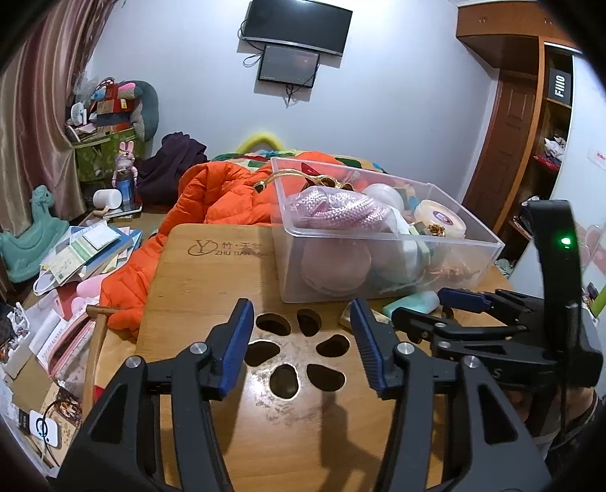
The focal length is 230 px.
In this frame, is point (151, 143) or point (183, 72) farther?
point (151, 143)

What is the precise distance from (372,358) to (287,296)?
0.333 feet

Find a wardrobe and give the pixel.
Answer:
(530, 125)

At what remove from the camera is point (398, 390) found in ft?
0.20

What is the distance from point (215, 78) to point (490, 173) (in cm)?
247.8

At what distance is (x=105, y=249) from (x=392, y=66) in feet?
6.67

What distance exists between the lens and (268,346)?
146 millimetres

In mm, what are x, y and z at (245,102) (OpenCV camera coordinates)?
(-404, -995, 1377)

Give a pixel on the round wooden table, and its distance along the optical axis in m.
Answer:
(212, 273), 0.188 m

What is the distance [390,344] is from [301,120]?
5.644 ft

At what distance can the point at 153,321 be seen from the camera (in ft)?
0.45

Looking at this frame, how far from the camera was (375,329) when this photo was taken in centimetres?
8.8

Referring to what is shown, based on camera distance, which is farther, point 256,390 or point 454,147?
point 454,147

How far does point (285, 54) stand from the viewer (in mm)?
1162

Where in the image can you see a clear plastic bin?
(489, 242)

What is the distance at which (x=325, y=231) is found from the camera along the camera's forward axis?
13.8 centimetres

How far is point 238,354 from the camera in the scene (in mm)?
86

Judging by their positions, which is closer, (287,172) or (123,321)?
(287,172)

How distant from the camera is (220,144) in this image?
59.81 inches

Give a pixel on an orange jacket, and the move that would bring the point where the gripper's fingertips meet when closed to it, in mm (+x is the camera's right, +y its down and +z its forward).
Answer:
[224, 197], offset (-125, -109, 216)

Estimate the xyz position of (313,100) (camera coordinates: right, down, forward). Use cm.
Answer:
(7.0, -102.9, 144.2)
